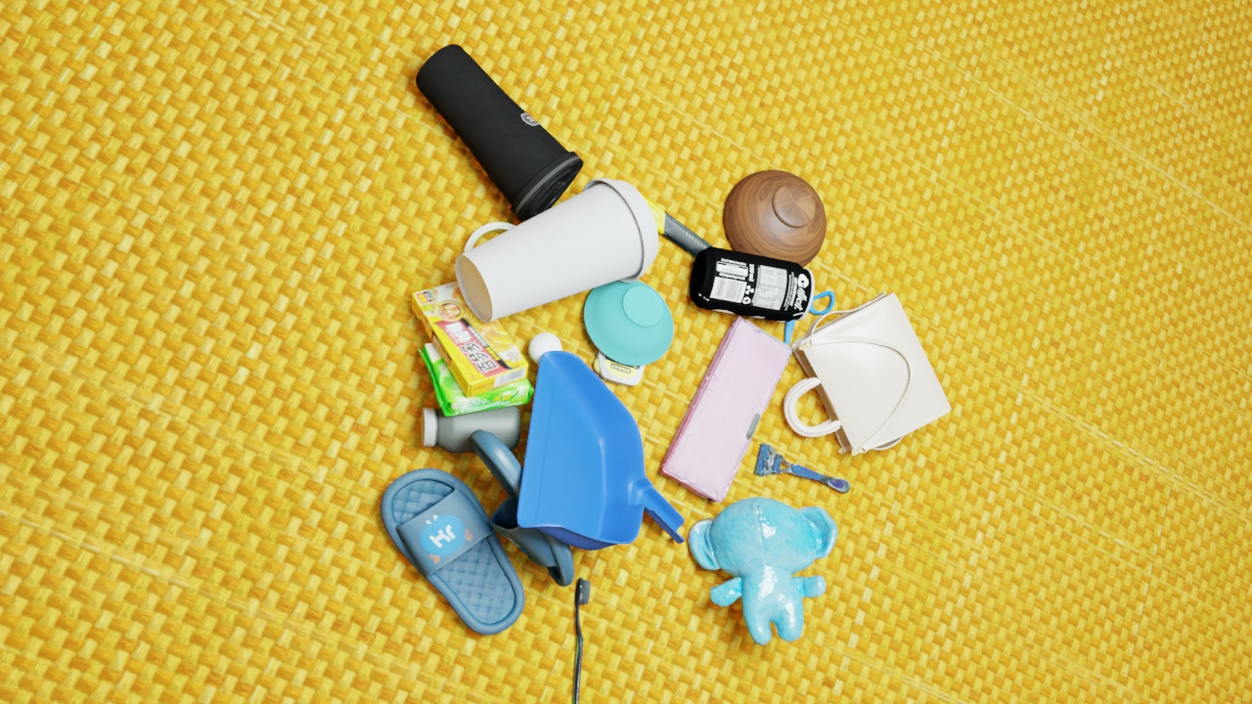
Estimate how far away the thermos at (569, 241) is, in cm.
105.3
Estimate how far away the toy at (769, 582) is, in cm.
110.1
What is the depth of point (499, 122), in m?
1.034
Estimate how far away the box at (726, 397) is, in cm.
115.1
